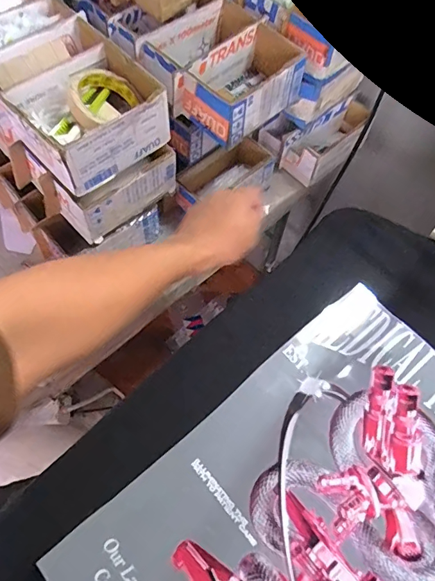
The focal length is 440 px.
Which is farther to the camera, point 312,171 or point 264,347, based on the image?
point 312,171

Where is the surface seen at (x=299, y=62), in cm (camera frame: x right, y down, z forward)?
(11.2, -30.9, 59.8)

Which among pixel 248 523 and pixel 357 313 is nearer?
pixel 248 523

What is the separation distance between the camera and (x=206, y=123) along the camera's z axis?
0.60 meters

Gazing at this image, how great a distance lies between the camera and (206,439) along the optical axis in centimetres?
44.9

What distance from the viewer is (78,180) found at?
52.7cm

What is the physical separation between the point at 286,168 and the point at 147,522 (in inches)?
23.29

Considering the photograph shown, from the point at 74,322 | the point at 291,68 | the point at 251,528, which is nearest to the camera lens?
the point at 74,322

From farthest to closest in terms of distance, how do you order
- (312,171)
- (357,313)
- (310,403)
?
(312,171) > (357,313) > (310,403)

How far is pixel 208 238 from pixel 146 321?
24.7 centimetres

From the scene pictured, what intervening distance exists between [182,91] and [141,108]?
10.6 centimetres

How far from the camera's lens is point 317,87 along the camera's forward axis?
26.00 inches

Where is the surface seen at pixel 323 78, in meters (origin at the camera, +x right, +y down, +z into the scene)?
(0.156, -0.312, 0.650)

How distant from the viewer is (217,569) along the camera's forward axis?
15.72 inches

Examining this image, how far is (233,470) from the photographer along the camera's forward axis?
1.441 feet

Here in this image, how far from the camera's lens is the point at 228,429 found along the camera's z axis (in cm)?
45.5

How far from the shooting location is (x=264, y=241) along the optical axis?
1.14 metres

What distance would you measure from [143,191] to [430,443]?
18.19 inches

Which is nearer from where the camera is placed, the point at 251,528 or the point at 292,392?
the point at 251,528

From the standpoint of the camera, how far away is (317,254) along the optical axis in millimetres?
556

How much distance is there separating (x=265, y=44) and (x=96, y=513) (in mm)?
637

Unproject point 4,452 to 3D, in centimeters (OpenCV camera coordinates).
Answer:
(-30.7, 23.3, 63.6)

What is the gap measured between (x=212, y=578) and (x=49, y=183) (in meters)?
0.49
